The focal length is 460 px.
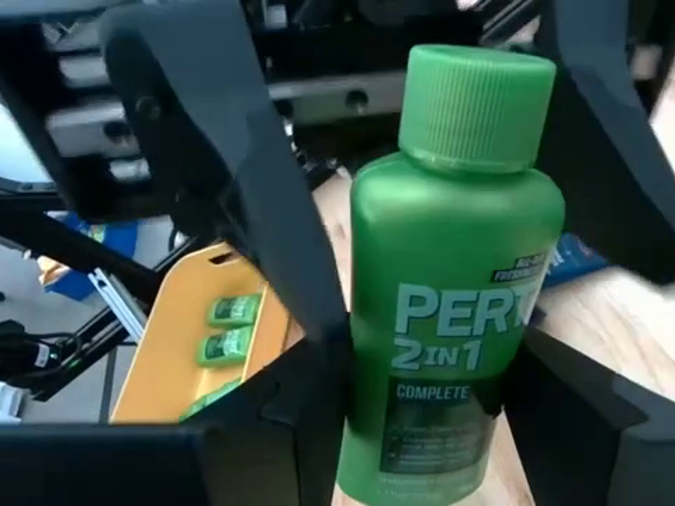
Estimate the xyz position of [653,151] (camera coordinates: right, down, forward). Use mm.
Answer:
(58, -19, 78)

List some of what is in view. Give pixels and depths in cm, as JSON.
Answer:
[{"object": "green bottle", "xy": [452, 281], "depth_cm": 7.0}]

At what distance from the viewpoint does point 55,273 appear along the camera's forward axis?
2944 millimetres

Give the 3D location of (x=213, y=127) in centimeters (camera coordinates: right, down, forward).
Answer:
(-2.2, -2.3, 8.5)

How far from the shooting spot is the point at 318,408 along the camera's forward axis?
0.234 feet

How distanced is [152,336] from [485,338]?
0.48 meters

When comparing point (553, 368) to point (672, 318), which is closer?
point (553, 368)

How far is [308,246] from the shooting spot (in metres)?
0.07

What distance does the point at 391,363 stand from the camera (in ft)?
0.26

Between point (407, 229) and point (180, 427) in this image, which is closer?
point (180, 427)

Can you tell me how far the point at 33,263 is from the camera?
11.680ft

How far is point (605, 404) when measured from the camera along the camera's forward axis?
60mm

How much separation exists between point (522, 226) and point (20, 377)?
31.63 inches

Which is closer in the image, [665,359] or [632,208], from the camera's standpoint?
[632,208]

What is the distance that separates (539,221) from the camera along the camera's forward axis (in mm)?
68

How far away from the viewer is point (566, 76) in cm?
9.1

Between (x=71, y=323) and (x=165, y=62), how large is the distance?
10.957ft

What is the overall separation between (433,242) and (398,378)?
0.03 m
